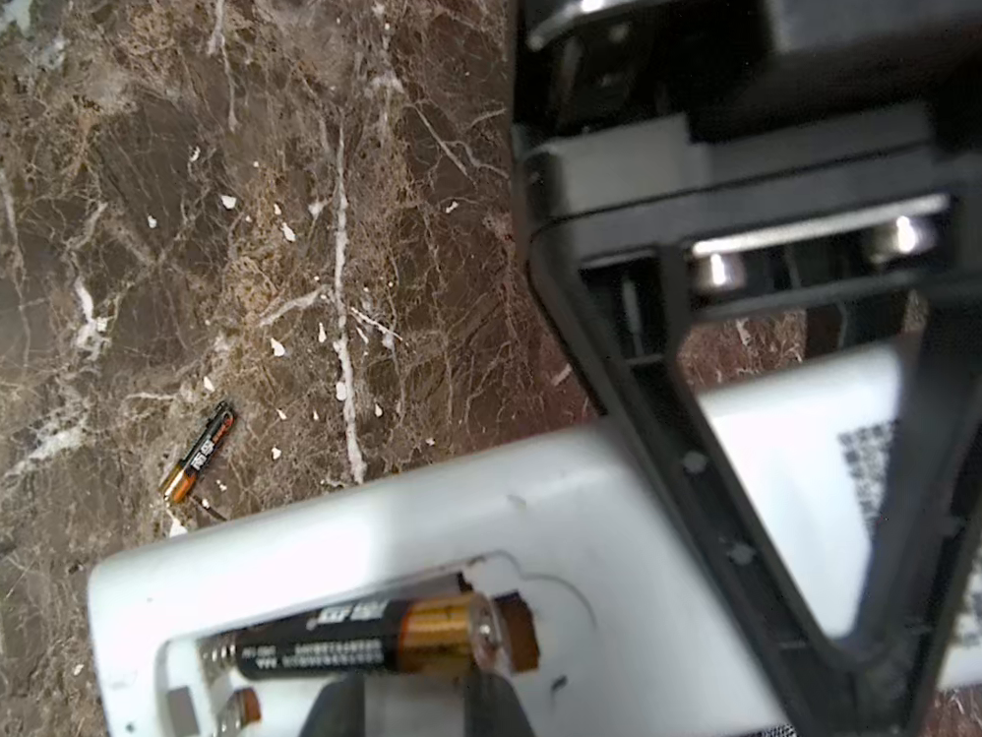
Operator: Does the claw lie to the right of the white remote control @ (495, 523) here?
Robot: No.
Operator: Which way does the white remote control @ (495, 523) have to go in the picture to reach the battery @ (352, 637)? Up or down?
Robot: Down.
